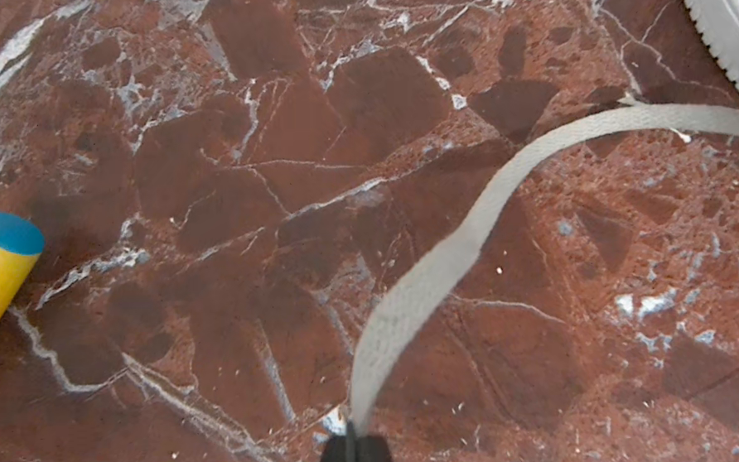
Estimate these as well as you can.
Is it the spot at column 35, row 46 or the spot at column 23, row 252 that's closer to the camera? the spot at column 23, row 252
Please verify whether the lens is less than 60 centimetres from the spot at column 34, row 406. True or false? true
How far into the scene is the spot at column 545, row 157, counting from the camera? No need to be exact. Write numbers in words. twenty-one centimetres
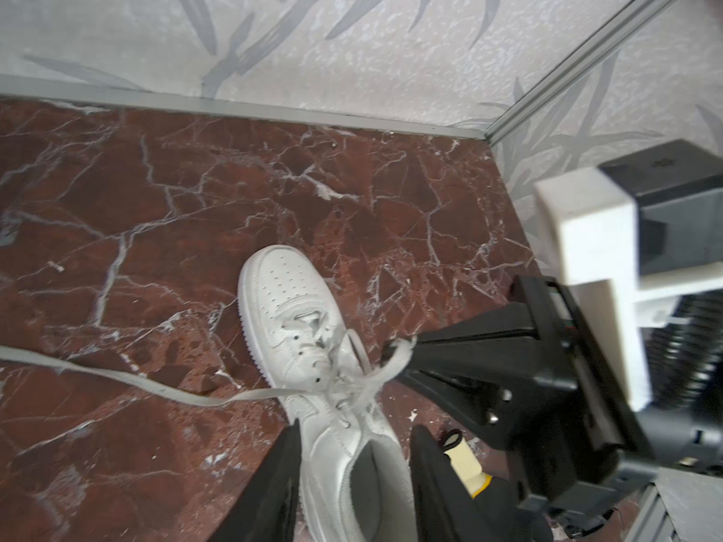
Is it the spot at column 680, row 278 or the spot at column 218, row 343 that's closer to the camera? the spot at column 680, row 278
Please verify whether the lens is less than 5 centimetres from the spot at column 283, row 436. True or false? false
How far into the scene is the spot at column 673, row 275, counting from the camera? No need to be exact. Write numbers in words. ten centimetres
